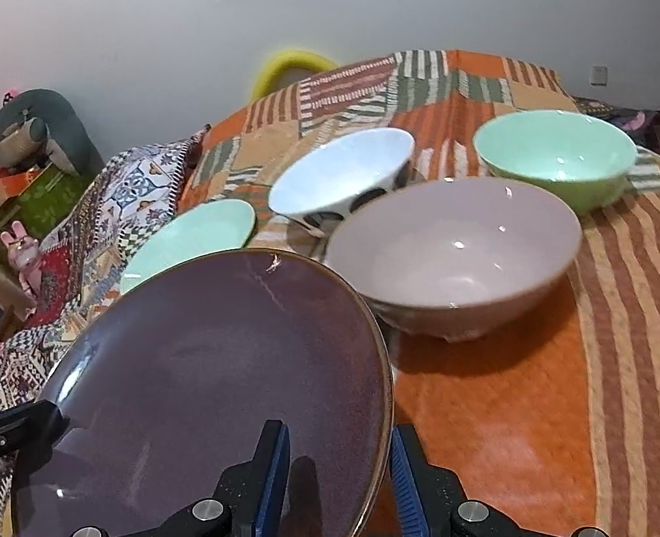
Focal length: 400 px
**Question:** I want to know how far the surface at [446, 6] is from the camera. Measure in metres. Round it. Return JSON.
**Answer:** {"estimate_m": 1.22}

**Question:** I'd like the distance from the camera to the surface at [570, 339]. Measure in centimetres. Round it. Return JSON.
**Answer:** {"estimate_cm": 20}

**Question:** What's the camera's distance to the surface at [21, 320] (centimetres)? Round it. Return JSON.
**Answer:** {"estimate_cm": 90}

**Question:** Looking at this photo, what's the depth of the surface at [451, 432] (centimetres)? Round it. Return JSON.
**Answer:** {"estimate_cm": 18}

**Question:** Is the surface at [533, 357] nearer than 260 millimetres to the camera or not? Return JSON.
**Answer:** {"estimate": true}

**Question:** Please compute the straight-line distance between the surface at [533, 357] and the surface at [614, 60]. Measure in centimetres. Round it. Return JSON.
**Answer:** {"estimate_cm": 184}

